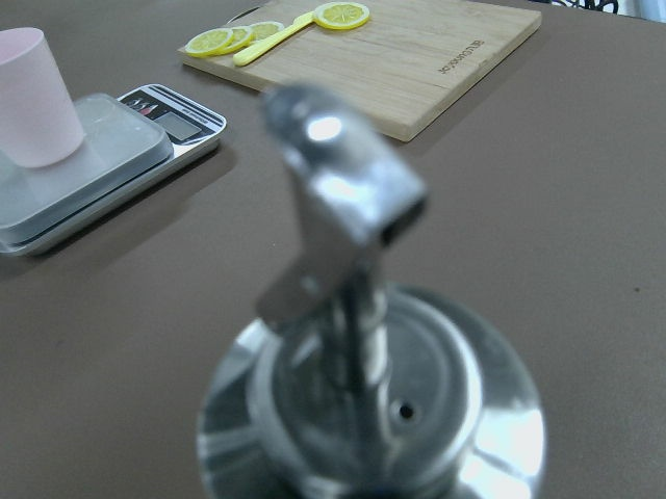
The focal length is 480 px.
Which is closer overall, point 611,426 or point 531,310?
point 611,426

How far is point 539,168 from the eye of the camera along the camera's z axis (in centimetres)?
35.1

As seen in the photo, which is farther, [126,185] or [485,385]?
[126,185]

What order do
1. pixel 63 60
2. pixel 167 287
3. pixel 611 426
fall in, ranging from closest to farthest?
pixel 611 426 → pixel 167 287 → pixel 63 60

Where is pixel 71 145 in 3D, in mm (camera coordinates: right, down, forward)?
(-206, -81, 376)

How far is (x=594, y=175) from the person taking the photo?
13.33 inches

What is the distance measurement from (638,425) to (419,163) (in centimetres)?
22.6

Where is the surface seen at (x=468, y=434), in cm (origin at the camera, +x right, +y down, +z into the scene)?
(3.2, 4.4, 11.5)

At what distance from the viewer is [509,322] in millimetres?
266

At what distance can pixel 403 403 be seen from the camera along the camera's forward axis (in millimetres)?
116

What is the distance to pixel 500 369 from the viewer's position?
137 millimetres

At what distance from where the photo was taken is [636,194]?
31.9 cm

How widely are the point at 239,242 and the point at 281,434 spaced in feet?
0.78

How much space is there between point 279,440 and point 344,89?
1.232 feet

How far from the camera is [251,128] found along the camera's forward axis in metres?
0.45

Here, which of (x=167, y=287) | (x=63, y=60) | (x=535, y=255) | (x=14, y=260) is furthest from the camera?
(x=63, y=60)

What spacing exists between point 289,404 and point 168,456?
0.510ft

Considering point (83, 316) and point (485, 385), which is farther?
point (83, 316)

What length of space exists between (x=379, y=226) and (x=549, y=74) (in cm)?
42.4

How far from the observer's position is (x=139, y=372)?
0.911 ft

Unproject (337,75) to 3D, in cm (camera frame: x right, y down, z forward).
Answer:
(0.3, -16.5, 45.9)

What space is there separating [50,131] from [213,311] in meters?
0.19

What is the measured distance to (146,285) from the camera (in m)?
0.33
